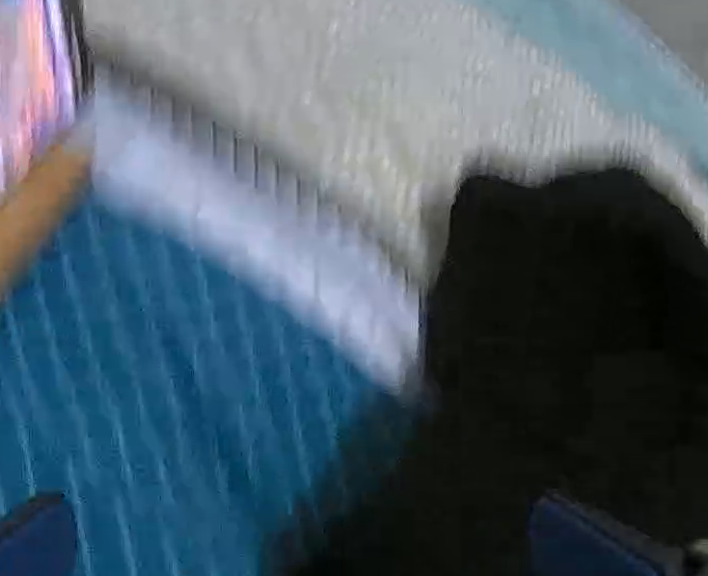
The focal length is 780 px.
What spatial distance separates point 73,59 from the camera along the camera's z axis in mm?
258

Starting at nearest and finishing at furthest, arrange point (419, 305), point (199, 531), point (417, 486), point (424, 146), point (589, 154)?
point (199, 531), point (417, 486), point (419, 305), point (424, 146), point (589, 154)

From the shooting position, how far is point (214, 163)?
294mm

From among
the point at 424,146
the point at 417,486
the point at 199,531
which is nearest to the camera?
the point at 199,531

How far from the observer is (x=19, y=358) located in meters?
0.221

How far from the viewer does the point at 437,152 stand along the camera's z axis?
0.373 metres

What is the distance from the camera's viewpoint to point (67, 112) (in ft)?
0.859

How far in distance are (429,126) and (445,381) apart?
15.0 centimetres

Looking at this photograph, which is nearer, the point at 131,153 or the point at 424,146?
the point at 131,153

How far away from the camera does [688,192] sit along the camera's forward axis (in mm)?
500

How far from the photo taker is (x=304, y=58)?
36.2 cm

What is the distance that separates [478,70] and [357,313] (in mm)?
220

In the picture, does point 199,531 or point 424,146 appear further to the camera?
point 424,146

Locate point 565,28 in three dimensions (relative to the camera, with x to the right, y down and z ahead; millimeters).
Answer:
(155, -189, 527)

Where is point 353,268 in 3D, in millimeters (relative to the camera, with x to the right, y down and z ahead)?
(0, -7, 299)

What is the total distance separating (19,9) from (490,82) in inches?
11.40

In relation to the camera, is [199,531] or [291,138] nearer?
[199,531]

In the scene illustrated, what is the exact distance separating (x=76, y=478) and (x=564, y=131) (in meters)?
0.356

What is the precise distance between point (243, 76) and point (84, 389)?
0.547 feet

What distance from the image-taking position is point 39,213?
9.67 inches

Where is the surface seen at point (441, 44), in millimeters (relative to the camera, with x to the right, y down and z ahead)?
(53, -144, 441)

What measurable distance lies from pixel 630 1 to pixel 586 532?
54.2cm

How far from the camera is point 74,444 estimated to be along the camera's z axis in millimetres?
211
